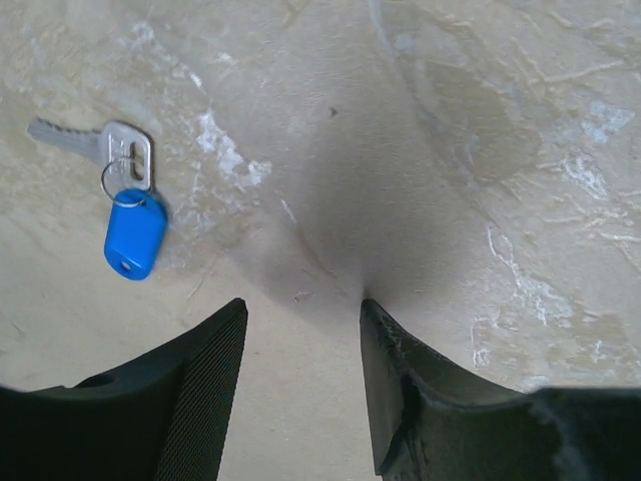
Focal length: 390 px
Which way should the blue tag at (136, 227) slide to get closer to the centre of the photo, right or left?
right
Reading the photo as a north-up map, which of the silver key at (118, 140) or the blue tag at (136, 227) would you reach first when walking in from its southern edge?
the blue tag
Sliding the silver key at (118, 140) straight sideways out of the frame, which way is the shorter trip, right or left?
left
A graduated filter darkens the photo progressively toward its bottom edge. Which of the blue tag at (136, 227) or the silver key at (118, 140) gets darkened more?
the blue tag
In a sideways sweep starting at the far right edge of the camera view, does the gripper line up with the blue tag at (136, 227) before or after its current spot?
after
